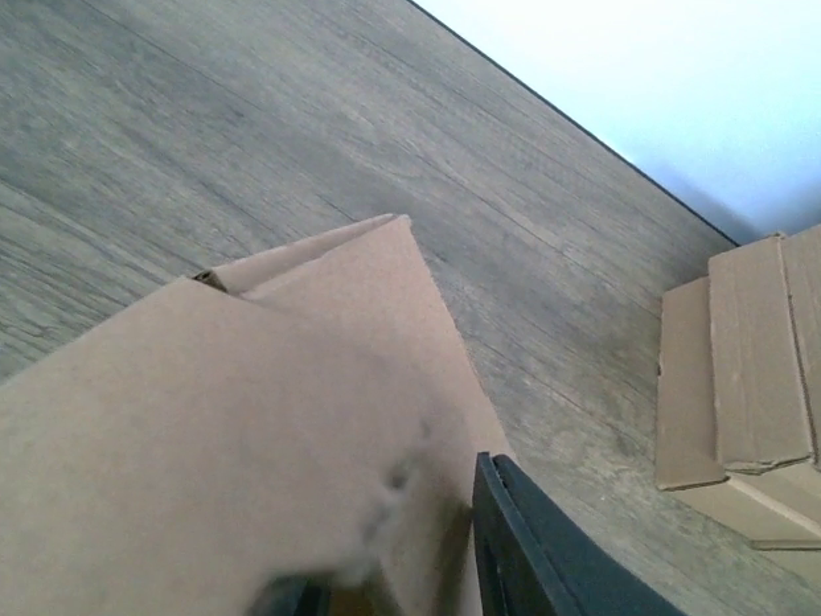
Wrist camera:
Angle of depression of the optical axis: 54 degrees
